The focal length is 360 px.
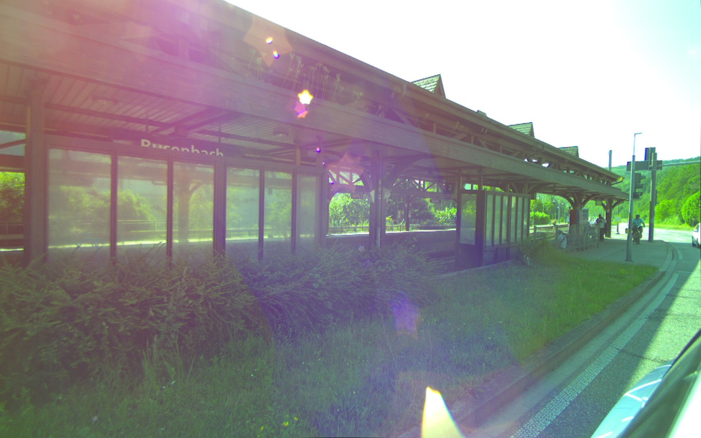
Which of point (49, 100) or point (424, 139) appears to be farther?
point (424, 139)

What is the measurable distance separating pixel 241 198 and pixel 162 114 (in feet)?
5.21

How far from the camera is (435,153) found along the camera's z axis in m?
7.69

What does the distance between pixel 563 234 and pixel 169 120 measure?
15.9m

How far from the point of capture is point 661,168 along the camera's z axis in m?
25.2

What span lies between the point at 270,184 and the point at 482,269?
645cm

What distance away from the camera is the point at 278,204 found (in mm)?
5540

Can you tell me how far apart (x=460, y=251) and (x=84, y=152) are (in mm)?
9767

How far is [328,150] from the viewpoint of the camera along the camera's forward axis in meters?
8.44

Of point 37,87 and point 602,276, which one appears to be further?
point 602,276

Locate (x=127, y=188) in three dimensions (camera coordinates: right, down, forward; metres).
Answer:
(-2.49, -0.29, 4.13)

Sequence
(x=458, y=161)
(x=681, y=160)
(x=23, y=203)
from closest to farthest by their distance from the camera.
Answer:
(x=458, y=161), (x=23, y=203), (x=681, y=160)

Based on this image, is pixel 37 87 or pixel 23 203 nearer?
pixel 37 87

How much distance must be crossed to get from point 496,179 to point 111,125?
1322cm

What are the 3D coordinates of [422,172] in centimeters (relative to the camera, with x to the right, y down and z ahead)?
(274, -144, 1293)

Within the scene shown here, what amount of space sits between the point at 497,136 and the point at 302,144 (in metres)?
12.8

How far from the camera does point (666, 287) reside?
7910mm

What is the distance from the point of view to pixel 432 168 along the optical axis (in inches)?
432

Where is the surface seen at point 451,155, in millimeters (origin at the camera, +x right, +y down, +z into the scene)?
(2373, -1274, 8120)

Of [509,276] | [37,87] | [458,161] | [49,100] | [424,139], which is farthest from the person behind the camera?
[458,161]

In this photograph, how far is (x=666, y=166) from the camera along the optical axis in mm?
25236

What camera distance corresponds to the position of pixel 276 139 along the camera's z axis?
6941 mm

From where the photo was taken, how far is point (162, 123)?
19.3 feet
